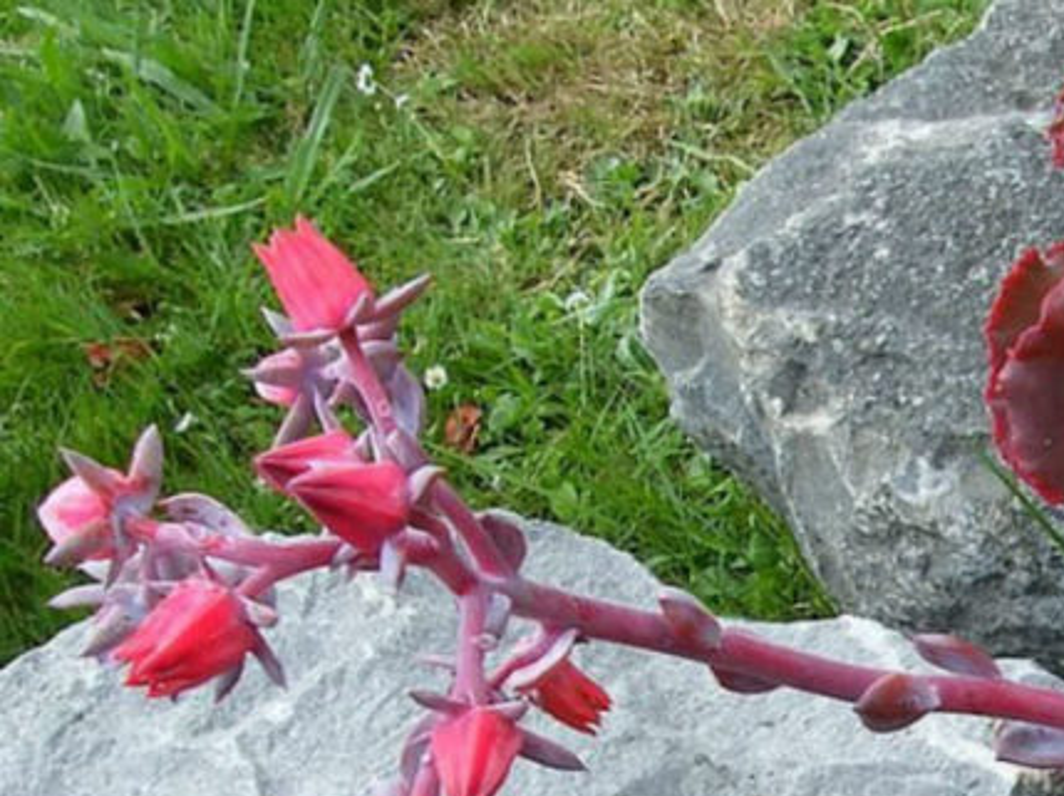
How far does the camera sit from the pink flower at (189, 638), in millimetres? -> 979 millimetres
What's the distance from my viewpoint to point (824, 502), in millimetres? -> 1622 millimetres
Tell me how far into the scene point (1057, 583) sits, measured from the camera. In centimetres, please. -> 156.3 centimetres
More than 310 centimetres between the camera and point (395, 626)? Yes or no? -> no
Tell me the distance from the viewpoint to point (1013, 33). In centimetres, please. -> 179.0 centimetres
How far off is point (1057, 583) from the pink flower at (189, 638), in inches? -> 25.0 inches
